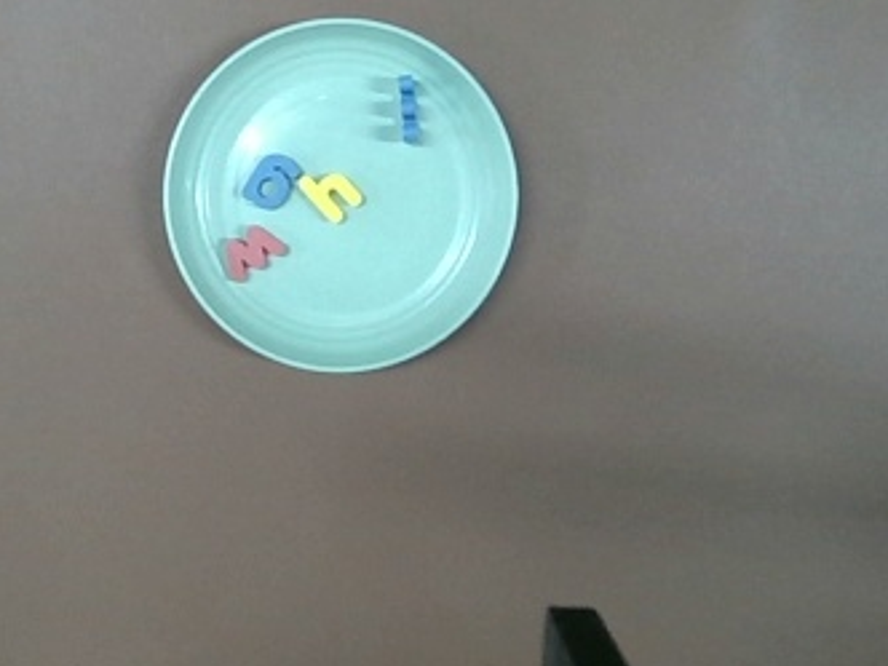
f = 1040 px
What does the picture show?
A pale green plate on a brownish surface holds a few small blue, yellow and red pieces, some shaped like letters or numbers, with a dark object at the bottom edge.

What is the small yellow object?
It is a yellow piece shaped like a lowercase letter h.

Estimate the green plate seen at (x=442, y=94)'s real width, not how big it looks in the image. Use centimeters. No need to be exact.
20 cm

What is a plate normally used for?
Serving or holding food

